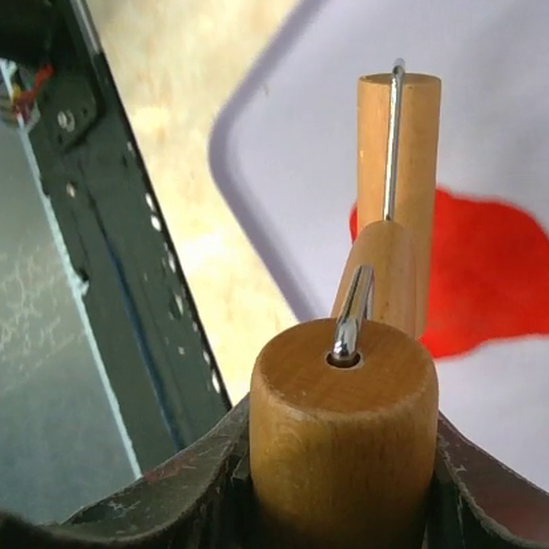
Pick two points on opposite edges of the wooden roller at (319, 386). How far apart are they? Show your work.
Physical size ≈ 2.9 cm
Opposite edges: (251, 386), (436, 386)
Size in the image = 436 − 251 = 185 px
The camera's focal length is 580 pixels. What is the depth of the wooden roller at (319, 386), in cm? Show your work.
Depth = focal length × physical size ÷ size in the image = 580 × 2.9 ÷ 185 = 9.1 cm
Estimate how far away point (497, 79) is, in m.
0.275
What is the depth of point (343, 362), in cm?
9.6
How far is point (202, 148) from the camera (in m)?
0.393
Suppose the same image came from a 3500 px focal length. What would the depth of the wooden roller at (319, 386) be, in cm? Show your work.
Depth = focal length × physical size ÷ size in the image = 3500 × 2.9 ÷ 185 = 54.9 cm
